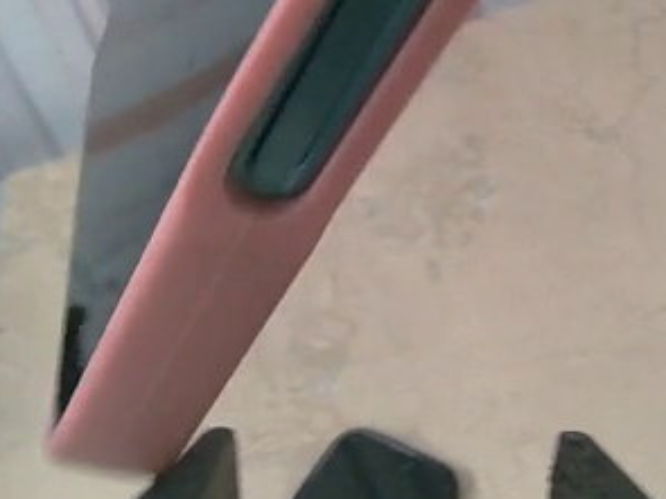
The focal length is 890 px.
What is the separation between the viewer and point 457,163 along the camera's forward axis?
630mm

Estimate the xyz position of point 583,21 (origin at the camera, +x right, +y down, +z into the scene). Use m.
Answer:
(0.210, -0.191, 0.720)

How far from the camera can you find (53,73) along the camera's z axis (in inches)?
31.30

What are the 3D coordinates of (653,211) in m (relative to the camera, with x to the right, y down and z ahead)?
(0.202, -0.024, 0.548)

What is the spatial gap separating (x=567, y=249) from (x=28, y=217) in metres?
0.422

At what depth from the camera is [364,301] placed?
21.90 inches

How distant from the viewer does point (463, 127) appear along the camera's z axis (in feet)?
2.160

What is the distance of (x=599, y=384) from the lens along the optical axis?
46.9cm

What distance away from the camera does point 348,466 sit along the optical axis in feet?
1.524

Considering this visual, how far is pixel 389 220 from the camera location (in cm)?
60.4

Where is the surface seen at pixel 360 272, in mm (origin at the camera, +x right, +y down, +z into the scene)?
(18, 14, 577)

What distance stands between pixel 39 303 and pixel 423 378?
0.947 feet

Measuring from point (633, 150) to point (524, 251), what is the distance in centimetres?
11.7

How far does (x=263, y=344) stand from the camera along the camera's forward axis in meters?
0.554

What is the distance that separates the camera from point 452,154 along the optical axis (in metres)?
0.638
